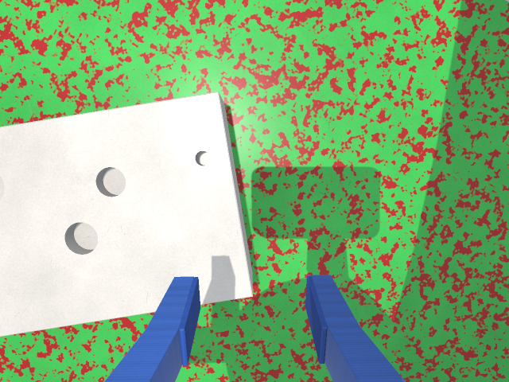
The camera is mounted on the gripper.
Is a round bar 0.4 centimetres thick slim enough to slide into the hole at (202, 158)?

Yes.

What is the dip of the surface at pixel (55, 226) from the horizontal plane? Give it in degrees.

Roughly 0 degrees.

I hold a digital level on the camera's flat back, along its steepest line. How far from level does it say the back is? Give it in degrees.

Roughly 6 degrees.

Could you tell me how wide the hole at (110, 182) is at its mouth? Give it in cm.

Roughly 1.4 centimetres.

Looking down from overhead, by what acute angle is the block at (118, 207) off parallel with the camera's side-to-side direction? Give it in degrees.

Roughly 9 degrees.

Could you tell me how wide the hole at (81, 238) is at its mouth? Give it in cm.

Roughly 1.6 centimetres.

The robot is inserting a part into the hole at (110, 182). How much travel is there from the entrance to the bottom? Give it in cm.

Roughly 0.8 centimetres.

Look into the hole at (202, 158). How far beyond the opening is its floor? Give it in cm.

Roughly 0.9 centimetres.

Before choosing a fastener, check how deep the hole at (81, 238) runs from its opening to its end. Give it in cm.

Roughly 0.8 centimetres.

